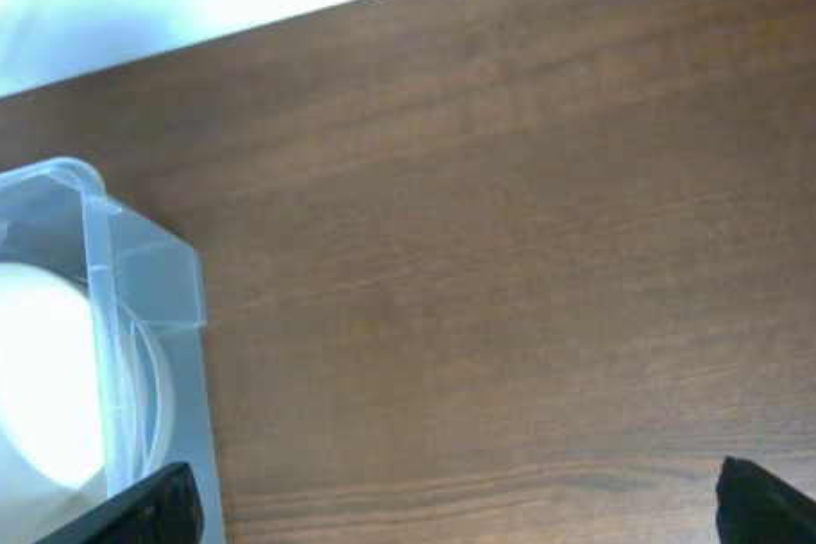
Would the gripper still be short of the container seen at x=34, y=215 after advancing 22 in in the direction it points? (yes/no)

No

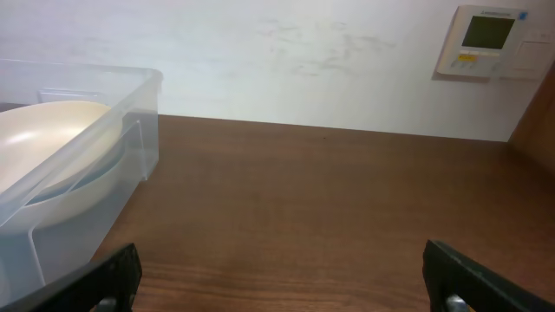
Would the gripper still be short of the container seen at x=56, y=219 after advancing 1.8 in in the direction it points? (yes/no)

Yes

